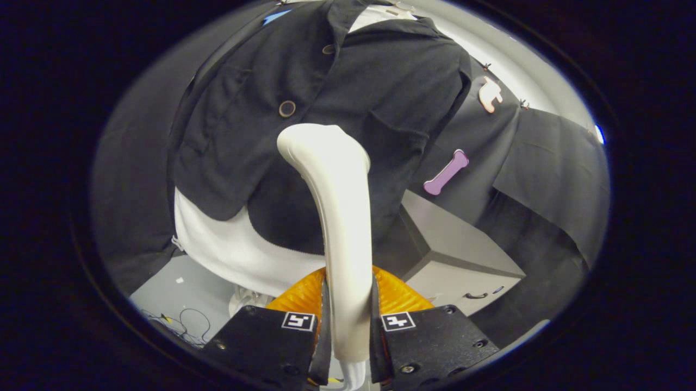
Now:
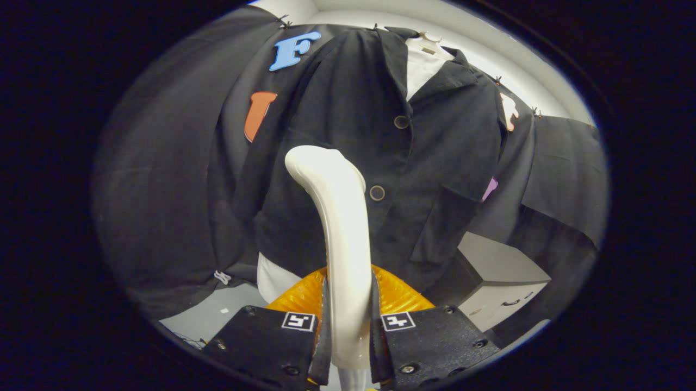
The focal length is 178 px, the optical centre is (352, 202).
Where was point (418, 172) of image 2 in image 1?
[335, 93]
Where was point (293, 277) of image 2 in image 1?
[200, 219]
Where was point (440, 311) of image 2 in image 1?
on the gripper
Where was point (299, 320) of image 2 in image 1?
on the gripper
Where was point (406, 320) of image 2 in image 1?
on the gripper
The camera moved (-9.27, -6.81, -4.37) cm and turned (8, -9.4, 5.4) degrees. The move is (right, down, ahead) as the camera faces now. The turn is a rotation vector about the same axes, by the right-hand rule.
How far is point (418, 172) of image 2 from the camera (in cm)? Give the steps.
Same point in image 1: (335, 93)
Lens distortion: too large to triangulate
Depth ≈ 22.8 cm
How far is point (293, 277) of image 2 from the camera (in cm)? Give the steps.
Same point in image 1: (200, 219)
Lens distortion: too large to triangulate
Depth ≈ 27.0 cm
